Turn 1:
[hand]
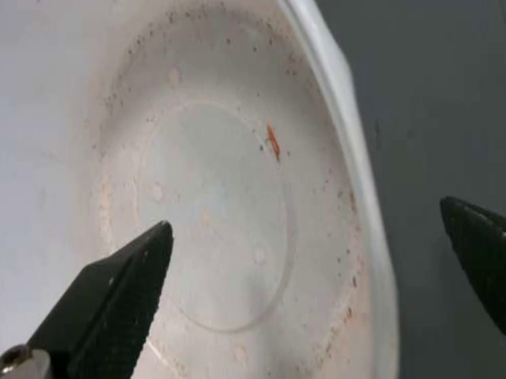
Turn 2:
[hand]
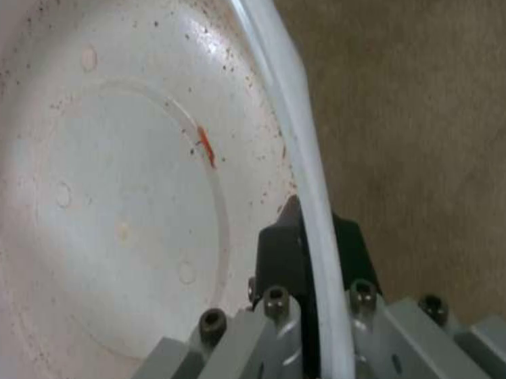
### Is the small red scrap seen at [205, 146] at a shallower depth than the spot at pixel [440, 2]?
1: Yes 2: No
1: Yes

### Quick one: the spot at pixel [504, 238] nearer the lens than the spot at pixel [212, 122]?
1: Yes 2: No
2: No

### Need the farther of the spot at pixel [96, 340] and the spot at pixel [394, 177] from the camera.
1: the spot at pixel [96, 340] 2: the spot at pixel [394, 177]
2: the spot at pixel [394, 177]

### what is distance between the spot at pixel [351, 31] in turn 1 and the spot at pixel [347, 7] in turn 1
0.4 inches

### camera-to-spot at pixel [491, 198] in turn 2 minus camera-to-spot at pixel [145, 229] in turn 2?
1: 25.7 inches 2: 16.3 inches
2: 16.3 inches

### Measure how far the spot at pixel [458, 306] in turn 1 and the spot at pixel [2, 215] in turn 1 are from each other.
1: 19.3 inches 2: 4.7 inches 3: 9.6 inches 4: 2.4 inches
3: 9.6 inches

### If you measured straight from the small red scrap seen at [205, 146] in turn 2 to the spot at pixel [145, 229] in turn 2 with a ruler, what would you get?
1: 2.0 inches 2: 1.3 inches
1: 2.0 inches

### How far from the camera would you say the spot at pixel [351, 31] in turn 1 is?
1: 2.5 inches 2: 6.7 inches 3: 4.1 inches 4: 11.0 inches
2: 6.7 inches

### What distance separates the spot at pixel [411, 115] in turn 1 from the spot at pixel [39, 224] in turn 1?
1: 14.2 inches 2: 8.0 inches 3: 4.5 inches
2: 8.0 inches

